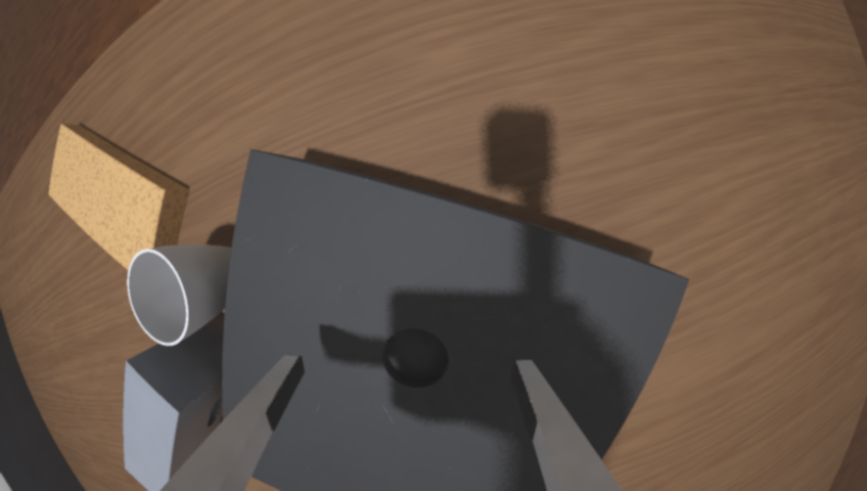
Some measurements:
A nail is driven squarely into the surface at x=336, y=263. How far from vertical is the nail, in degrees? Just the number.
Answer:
0
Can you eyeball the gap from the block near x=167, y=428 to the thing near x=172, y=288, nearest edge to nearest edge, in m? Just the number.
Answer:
0.011
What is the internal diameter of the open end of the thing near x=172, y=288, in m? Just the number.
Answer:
0.048
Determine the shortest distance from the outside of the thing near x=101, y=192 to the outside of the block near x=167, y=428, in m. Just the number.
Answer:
0.052
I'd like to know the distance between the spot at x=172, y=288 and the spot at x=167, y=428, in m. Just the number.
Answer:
0.084
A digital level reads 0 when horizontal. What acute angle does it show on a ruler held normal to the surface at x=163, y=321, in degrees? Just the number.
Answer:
4
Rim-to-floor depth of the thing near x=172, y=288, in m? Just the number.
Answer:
0.070
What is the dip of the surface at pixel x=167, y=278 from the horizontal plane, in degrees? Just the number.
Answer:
83
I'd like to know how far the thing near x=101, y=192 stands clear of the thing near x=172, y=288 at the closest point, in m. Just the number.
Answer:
0.035
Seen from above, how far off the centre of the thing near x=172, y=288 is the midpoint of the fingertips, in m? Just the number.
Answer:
0.133
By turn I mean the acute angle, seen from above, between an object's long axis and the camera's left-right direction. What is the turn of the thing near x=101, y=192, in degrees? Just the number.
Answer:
24
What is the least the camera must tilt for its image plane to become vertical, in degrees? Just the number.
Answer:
81
